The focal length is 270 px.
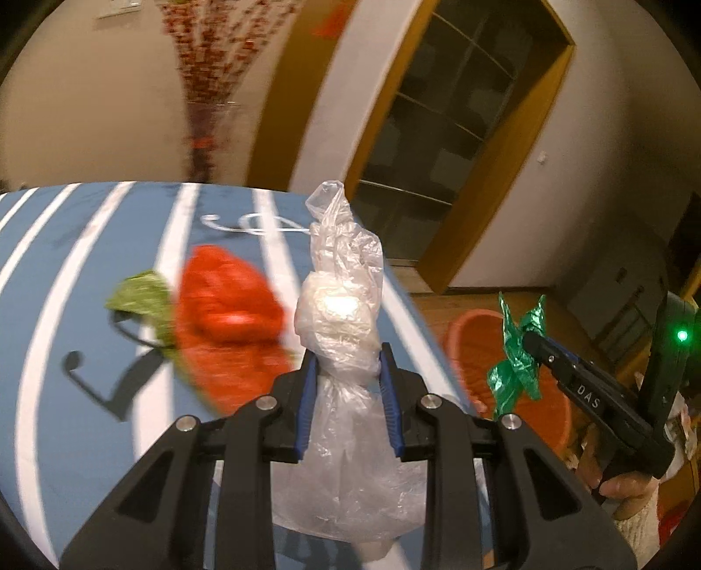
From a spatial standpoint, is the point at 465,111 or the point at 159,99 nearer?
the point at 159,99

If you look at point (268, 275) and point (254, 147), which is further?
point (254, 147)

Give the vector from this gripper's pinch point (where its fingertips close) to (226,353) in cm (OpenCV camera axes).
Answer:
(-8.8, 1.3, 4.6)

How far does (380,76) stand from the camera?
718 mm

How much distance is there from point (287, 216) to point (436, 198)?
1.45 meters

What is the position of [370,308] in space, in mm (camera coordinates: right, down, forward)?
(10, 10, 121)

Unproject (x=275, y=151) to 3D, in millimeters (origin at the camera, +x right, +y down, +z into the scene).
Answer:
(-246, -453, 801)

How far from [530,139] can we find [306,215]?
148.9 cm

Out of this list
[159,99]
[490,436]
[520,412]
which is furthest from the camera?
[159,99]

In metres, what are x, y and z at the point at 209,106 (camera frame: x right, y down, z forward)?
(-0.264, -0.341, 0.375)

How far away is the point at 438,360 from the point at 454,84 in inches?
57.81

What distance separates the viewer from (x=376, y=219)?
1.59 m

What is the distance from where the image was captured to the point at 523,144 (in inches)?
45.55

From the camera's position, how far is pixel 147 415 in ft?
0.46

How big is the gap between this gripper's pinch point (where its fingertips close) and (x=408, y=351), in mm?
177

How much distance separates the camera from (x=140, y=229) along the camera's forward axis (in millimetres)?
269

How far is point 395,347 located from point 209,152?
0.51 meters

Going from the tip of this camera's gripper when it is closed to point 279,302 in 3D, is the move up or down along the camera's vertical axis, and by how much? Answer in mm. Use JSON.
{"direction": "up", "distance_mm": 22}

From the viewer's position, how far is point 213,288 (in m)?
0.18

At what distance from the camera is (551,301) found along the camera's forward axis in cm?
296.0

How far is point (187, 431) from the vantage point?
2.23 inches

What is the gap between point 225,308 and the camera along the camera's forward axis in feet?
0.60

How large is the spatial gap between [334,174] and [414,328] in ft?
2.64

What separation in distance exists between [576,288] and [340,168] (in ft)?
13.56

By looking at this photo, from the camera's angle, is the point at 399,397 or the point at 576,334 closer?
the point at 399,397

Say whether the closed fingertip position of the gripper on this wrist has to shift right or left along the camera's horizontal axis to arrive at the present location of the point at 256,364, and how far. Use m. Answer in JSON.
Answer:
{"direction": "left", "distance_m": 0.065}

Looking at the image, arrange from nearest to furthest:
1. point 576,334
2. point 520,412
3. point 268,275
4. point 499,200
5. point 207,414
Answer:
1. point 207,414
2. point 268,275
3. point 520,412
4. point 499,200
5. point 576,334
